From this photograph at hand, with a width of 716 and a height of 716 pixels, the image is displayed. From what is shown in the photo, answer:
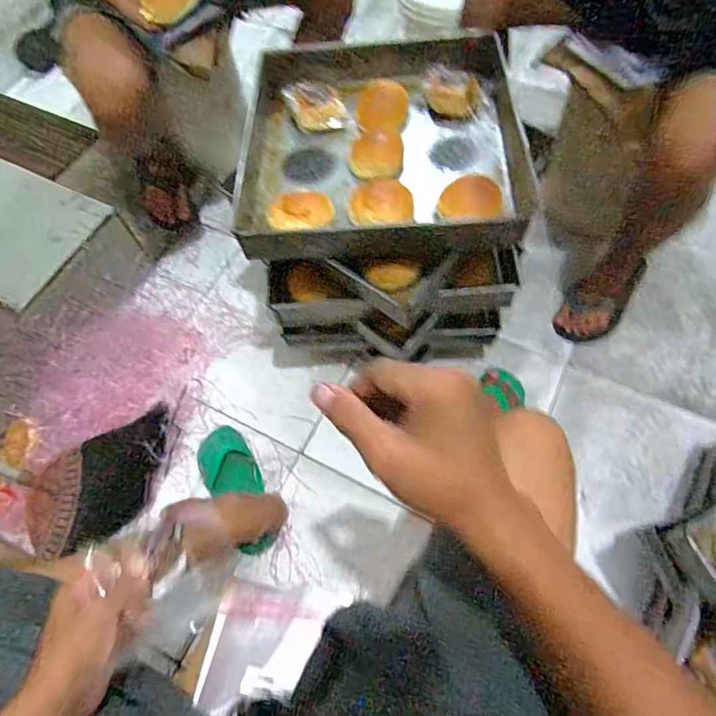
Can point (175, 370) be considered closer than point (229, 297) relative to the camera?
Yes

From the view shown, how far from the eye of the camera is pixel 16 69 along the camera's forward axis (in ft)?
5.741

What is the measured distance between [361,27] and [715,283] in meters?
1.459

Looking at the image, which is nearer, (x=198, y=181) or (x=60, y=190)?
(x=60, y=190)

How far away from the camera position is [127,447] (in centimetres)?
98.1

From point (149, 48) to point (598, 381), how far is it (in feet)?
3.854

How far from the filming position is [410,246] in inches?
29.50

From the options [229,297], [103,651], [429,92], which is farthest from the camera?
[229,297]

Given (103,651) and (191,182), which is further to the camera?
(191,182)

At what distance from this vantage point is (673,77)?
0.815 m

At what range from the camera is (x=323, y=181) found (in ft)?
2.650

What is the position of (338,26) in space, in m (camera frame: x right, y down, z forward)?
(-0.043, -0.723, 1.048)

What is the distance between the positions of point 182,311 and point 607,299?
3.159 feet

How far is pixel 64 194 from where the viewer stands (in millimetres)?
1043

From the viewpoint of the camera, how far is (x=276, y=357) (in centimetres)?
107.1

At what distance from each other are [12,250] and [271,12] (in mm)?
772

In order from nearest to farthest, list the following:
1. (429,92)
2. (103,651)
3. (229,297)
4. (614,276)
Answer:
(103,651) < (429,92) < (614,276) < (229,297)

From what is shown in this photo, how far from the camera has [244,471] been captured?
3.080 ft

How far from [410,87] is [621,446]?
0.783 meters

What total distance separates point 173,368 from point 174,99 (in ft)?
2.034

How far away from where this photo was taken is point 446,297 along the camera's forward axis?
798 mm

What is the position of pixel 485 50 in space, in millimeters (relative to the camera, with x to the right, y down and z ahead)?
(225, -543, 848)

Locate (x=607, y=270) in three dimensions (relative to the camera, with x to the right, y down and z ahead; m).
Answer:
(0.527, -0.185, 1.015)
